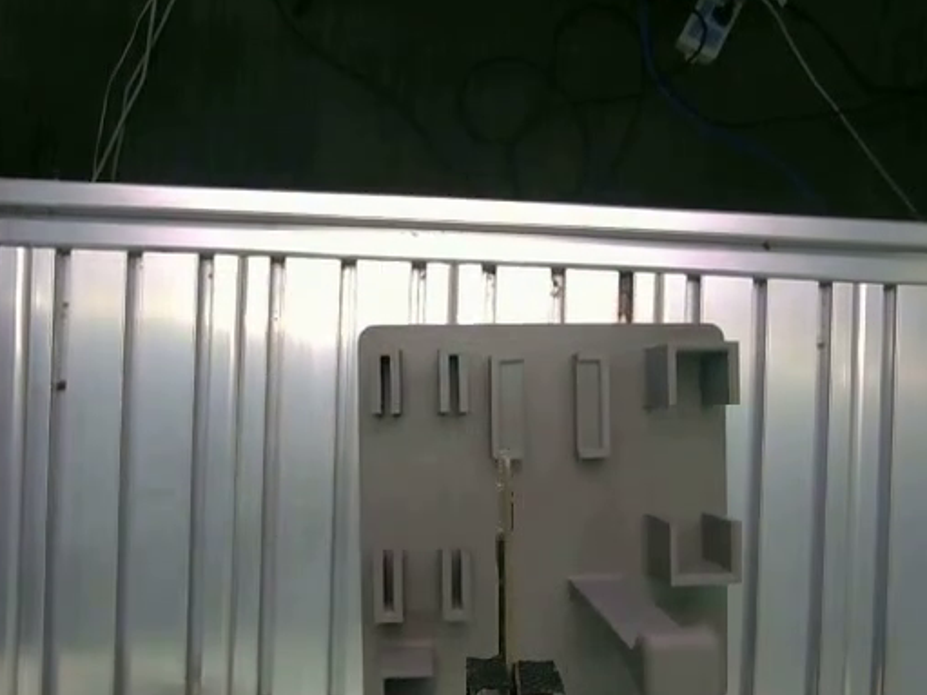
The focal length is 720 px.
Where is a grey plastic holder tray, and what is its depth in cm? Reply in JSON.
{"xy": [604, 414], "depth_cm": 39.6}
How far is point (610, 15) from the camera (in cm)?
125.2
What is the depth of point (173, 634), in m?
0.402
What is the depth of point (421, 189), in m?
1.239
